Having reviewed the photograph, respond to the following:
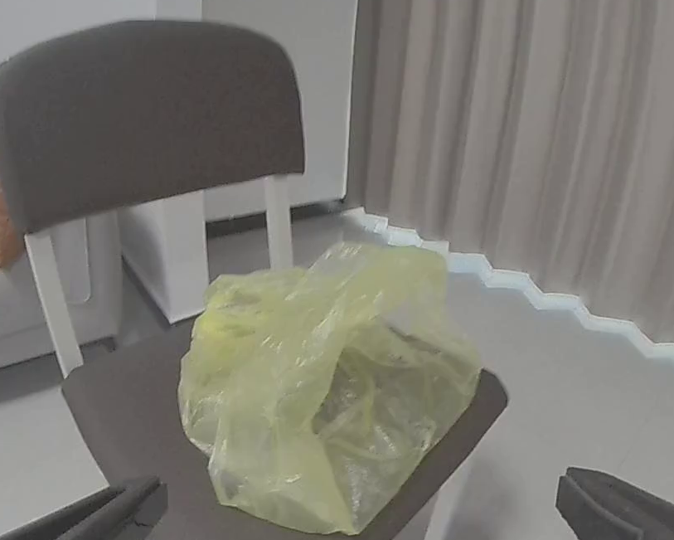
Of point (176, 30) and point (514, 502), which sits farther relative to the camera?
point (514, 502)

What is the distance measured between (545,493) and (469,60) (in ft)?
5.13

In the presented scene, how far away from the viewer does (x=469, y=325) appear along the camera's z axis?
4.562ft

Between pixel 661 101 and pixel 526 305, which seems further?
pixel 526 305

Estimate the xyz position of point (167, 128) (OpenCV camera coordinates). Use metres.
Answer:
(-0.188, -0.156, 0.443)

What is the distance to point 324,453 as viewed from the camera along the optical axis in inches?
11.88

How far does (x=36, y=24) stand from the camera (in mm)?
1115

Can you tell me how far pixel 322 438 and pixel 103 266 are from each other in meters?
0.82

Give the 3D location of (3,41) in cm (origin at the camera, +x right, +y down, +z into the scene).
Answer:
(-108.7, -74.0, 107.7)

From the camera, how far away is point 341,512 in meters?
0.28

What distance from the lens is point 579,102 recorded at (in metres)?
1.29

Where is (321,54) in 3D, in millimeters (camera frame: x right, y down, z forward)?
(-79, -1039, 1936)

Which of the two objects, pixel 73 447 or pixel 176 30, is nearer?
pixel 176 30

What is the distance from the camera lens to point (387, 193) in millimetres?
2126

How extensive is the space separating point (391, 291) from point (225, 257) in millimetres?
1486

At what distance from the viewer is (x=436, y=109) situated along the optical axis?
1.78 metres

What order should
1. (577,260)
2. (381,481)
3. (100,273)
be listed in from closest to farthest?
(381,481), (100,273), (577,260)

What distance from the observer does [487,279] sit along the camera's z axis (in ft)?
5.64

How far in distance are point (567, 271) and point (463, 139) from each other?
676mm

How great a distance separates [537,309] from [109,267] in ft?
4.63

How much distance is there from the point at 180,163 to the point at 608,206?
55.55 inches

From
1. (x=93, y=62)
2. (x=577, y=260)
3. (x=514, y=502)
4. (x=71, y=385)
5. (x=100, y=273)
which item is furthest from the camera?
(x=577, y=260)

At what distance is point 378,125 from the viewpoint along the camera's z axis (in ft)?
6.75
